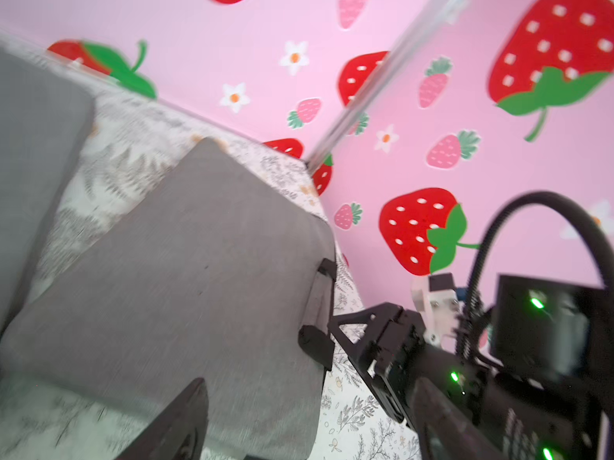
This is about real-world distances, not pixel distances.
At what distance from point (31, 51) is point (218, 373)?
19.92 inches

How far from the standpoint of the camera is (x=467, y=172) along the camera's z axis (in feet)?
1.594

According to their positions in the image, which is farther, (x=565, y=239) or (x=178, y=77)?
(x=178, y=77)

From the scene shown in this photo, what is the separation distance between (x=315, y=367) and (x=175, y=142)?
0.417 meters

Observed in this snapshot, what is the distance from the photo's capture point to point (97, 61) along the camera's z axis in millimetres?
448

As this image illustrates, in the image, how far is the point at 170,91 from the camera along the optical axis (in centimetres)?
52.3

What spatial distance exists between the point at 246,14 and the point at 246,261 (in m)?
0.411

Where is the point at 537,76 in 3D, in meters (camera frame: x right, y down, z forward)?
(0.378, -0.234, 0.427)

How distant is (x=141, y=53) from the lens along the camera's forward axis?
1.514 ft

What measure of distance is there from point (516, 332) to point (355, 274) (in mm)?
500

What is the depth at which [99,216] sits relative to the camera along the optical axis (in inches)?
12.57

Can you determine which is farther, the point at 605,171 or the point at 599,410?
the point at 605,171

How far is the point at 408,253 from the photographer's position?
55.1 cm

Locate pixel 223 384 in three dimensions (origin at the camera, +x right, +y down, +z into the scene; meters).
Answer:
(-0.084, 0.148, 0.262)

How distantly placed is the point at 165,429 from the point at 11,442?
23.5 cm

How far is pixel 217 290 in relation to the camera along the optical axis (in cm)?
31.6

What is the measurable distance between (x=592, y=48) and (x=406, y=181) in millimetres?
316

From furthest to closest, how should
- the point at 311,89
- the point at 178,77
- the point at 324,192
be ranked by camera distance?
the point at 324,192 > the point at 311,89 > the point at 178,77

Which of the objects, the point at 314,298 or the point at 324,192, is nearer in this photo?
the point at 314,298

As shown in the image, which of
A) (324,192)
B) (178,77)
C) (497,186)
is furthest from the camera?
(324,192)

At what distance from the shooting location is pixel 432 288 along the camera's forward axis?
0.263m

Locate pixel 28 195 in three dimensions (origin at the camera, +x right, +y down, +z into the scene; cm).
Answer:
(-26.6, -3.1, 25.7)

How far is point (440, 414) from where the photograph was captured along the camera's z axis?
0.072 metres
